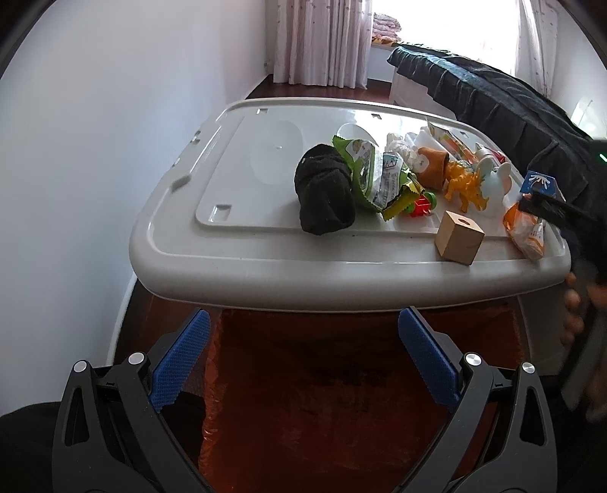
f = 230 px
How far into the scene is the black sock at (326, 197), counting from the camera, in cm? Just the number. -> 17.7
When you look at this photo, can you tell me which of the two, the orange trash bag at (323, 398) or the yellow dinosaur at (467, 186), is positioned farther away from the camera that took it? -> orange trash bag
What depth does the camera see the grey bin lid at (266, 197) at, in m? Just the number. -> 0.239
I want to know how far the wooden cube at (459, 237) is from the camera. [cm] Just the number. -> 17.1
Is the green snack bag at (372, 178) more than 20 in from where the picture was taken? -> Nope
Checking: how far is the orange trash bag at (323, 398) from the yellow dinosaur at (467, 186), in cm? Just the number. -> 41.9
